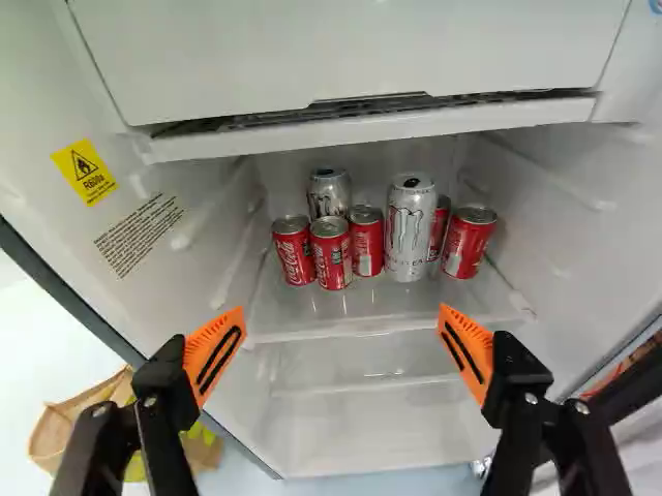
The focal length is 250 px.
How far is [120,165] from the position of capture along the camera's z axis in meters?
0.169

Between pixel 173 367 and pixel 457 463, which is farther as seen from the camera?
pixel 457 463

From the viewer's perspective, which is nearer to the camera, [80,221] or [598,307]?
[80,221]

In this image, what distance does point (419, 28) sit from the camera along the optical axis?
14.2 cm

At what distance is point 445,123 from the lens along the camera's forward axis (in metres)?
0.185

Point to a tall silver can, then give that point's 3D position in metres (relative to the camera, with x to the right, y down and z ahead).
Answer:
[411, 230], at (0.089, -0.036, 0.319)

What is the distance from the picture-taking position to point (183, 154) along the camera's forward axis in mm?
187

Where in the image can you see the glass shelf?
(362, 311)

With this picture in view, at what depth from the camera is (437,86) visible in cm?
16.4

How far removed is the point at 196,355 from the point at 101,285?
86mm

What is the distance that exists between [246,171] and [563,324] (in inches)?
18.84

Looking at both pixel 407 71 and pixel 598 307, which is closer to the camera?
pixel 407 71

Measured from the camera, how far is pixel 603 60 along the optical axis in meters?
0.157

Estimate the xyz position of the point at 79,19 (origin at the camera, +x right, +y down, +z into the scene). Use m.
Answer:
(-0.144, -0.131, 0.123)

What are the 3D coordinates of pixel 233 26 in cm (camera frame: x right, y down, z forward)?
(-6.1, -13.0, 13.4)

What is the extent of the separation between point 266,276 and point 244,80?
0.319 meters

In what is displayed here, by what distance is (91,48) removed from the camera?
0.434 ft

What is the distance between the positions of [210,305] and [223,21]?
24.2 cm

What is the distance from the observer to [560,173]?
26.2cm
